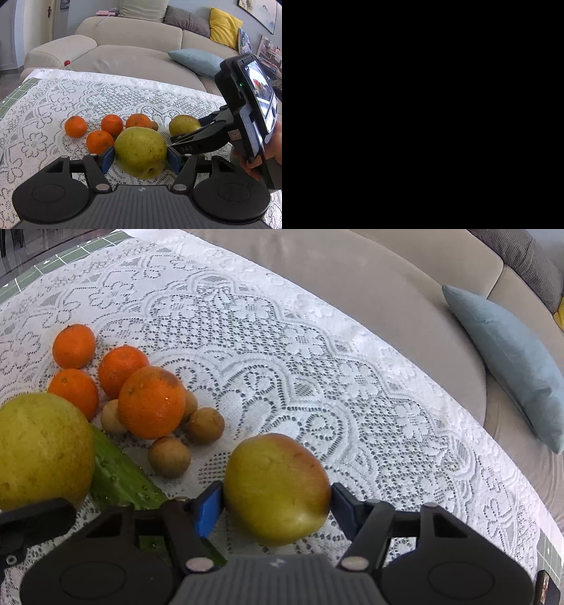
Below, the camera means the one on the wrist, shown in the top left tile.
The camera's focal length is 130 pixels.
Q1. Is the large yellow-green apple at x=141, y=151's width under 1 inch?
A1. No.

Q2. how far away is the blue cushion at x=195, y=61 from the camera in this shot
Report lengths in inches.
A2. 25.5

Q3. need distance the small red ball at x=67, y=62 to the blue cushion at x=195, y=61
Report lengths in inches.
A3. 27.7

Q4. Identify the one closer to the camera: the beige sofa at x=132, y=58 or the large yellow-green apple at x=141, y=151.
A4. large yellow-green apple

